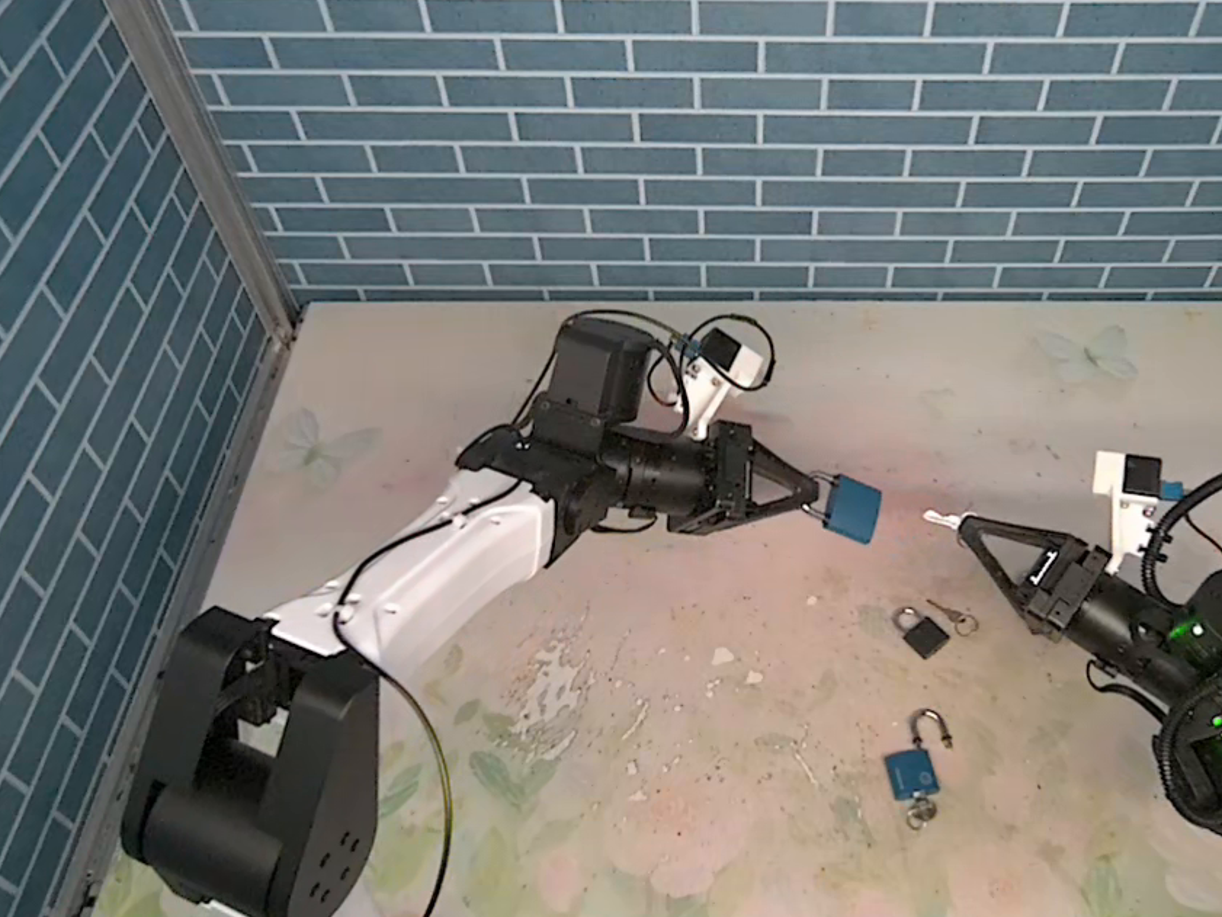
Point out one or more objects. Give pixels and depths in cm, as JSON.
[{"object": "black padlock with keys", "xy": [926, 634], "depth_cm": 97.6}, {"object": "blue padlock near with key", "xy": [911, 773], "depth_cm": 88.3}]
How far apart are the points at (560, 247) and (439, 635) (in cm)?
71.5
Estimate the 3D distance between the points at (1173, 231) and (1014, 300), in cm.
18.9
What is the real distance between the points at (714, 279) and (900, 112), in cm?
30.3
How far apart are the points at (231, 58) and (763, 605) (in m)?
0.724
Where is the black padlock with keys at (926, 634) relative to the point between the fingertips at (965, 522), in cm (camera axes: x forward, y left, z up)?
17.8, 0.0, -12.1
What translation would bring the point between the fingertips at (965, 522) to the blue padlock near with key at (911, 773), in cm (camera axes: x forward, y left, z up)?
8.5, 2.7, -21.7
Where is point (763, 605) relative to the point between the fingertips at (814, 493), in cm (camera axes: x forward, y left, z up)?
18.6, 3.7, -12.0
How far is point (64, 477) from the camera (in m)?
0.881
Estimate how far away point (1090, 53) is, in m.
1.018
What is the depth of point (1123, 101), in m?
1.054
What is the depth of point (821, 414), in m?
1.149
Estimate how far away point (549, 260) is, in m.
1.220
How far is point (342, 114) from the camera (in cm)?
106.3
